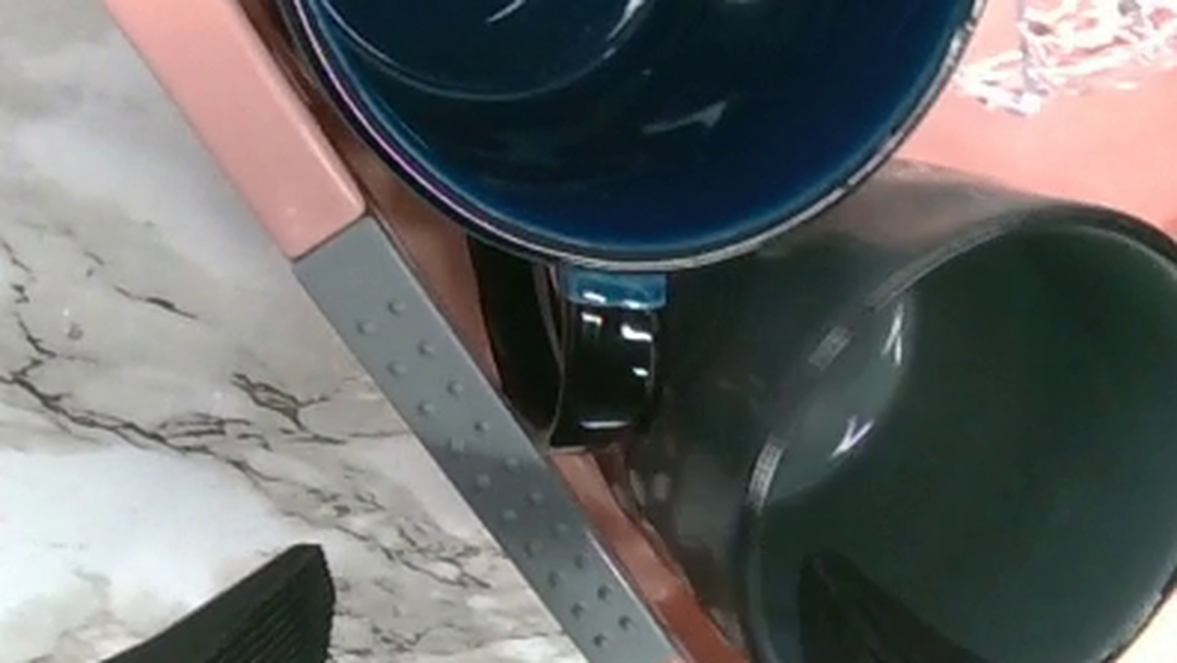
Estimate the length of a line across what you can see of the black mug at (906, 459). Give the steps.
True size: about 8.5 cm
Opposite edges: (713, 619), (1172, 240)
Apparent size = sqrt((1172 - 713)^2 + (619 - 240)^2) = 595 px
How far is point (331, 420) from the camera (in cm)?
22.5
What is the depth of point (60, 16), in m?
0.183
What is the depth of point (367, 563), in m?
0.239
